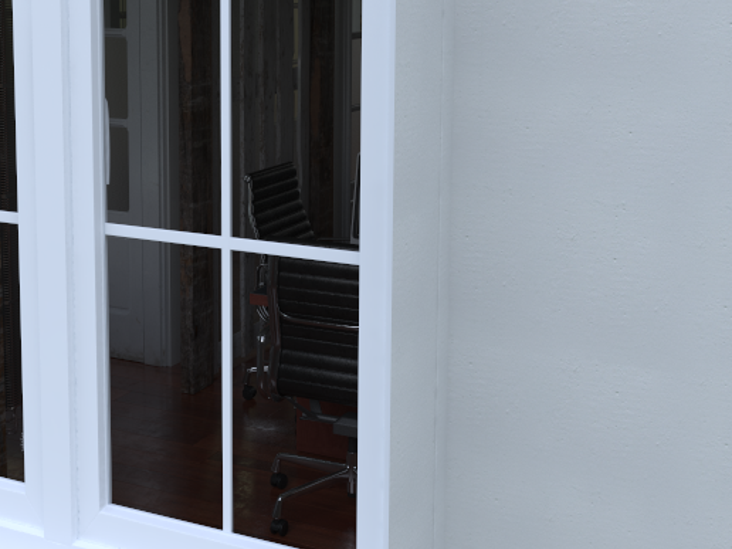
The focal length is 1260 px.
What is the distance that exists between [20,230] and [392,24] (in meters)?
0.90

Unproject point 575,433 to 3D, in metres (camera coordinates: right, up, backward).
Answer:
(0.35, -0.26, -2.19)

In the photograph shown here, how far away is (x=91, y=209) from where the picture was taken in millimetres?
2360

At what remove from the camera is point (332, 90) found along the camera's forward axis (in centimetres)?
668

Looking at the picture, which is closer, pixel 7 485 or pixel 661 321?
pixel 661 321

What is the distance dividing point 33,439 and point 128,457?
8.15 feet

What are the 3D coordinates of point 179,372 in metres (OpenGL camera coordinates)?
(-0.89, -0.46, -6.00)

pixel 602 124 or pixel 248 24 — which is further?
pixel 248 24

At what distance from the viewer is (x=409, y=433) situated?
2118 millimetres

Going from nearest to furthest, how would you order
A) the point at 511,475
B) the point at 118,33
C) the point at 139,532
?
1. the point at 511,475
2. the point at 139,532
3. the point at 118,33

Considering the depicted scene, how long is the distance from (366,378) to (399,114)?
500 millimetres

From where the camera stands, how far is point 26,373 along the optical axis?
251 cm

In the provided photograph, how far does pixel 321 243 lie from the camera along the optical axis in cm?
407

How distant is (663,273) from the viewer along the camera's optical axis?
2.07m

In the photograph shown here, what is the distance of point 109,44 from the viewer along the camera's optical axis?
19.1 feet

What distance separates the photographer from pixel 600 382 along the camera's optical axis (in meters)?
2.16

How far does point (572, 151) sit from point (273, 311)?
2.30 meters

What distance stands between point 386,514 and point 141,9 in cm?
398

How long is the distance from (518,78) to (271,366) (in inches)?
95.1

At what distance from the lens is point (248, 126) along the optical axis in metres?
5.97

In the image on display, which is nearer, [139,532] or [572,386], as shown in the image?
[572,386]

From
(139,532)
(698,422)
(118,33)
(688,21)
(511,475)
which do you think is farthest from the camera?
(118,33)

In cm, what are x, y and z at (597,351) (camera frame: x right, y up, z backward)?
(38, -12, -215)
